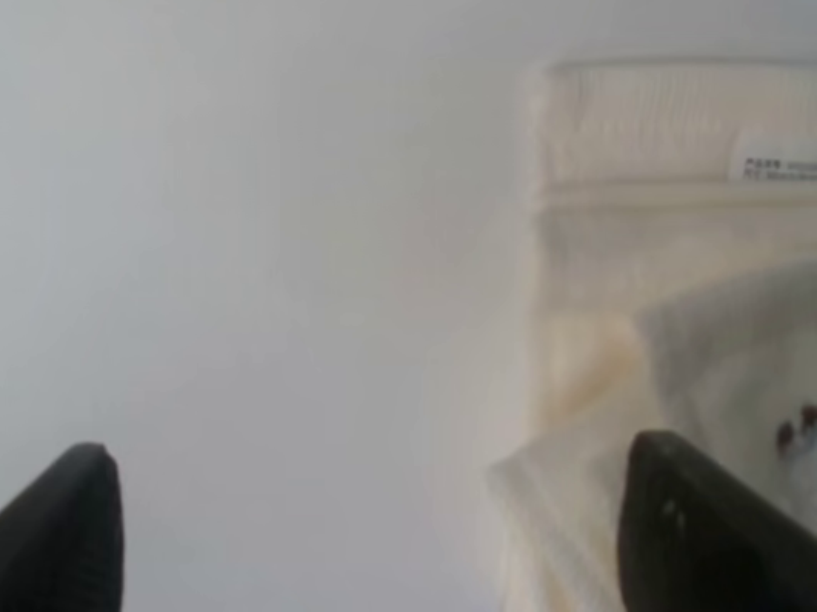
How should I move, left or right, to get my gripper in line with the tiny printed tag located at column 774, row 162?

right

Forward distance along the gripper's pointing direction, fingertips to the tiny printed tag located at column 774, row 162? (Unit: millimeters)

77

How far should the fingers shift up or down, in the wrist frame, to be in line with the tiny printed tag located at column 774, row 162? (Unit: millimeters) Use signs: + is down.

-18

